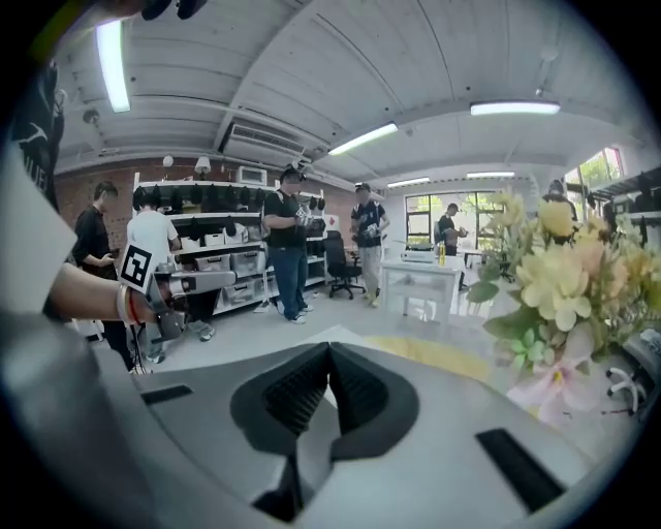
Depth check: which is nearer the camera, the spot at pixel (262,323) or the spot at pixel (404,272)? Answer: spot at pixel (404,272)
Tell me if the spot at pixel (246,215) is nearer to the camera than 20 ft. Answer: Yep
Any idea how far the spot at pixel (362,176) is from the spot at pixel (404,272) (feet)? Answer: 14.5
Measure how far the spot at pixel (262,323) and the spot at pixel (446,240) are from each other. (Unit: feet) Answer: 11.6
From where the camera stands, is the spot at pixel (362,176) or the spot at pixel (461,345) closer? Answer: spot at pixel (461,345)
